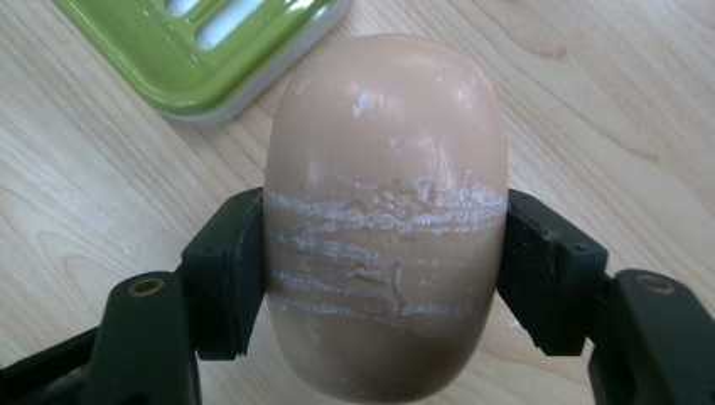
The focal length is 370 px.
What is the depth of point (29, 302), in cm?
16.7
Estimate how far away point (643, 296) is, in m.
0.063
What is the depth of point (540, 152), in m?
0.165
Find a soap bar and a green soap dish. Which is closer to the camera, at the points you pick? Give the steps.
Soap bar: pixel (385, 188), depth ≈ 7.3 cm
Green soap dish: pixel (199, 53), depth ≈ 15.2 cm
Compare the depths: 7.3 < 15.2
Closer: soap bar
